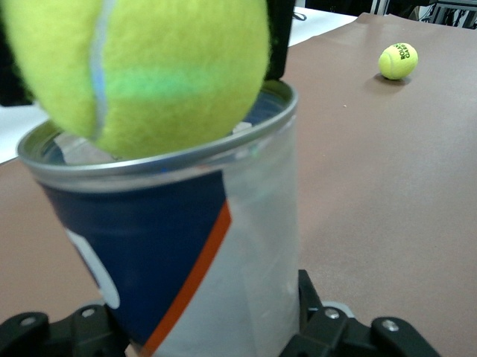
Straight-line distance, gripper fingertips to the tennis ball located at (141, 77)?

Around 132 mm to the tennis ball located at (141, 77).

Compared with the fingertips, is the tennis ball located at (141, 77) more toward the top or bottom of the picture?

The tennis ball located at (141, 77) is closer to the top edge than the fingertips.

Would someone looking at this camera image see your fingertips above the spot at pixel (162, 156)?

No.

